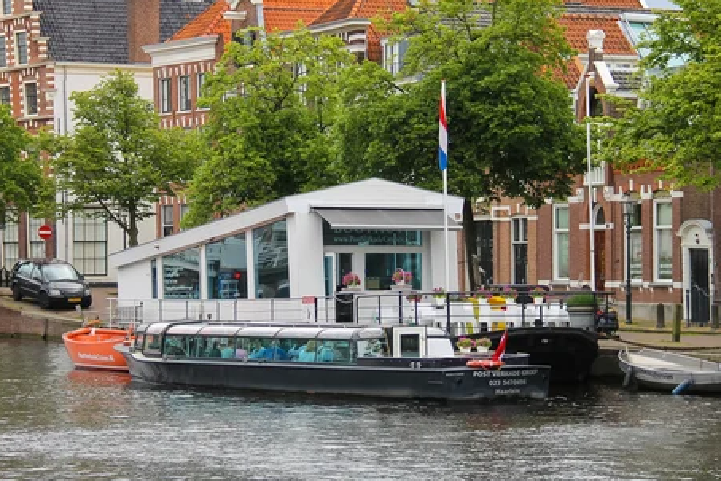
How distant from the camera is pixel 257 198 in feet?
198

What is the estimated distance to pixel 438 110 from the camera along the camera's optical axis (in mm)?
51182

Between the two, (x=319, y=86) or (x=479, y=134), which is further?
(x=319, y=86)

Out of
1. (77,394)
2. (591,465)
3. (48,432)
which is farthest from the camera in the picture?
(77,394)

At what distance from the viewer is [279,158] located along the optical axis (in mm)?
60302

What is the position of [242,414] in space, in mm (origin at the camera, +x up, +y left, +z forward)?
(-3694, 2497, 38508)

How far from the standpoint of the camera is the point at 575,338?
42.3 meters

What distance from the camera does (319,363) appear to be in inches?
1619

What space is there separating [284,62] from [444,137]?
1733cm

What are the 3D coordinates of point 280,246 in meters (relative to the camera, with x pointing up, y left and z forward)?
(-0.14, 2.02, 46.04)

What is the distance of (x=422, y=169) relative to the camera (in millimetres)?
51963

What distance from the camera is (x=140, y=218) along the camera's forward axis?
2980 inches

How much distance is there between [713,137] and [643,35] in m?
4.89

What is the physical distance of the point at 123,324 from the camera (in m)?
52.7

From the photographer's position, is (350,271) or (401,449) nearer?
(401,449)

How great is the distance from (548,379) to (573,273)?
22980 millimetres

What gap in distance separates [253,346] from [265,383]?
3.43 ft

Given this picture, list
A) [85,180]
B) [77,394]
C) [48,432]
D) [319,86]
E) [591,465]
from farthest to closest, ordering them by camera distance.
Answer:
1. [85,180]
2. [319,86]
3. [77,394]
4. [48,432]
5. [591,465]

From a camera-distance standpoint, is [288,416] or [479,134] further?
[479,134]

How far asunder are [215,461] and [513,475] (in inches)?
213

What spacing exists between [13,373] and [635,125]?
62.9ft

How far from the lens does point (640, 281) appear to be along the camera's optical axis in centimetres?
5882

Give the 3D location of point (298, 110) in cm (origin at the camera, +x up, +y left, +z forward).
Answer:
(435, 208, 6096)
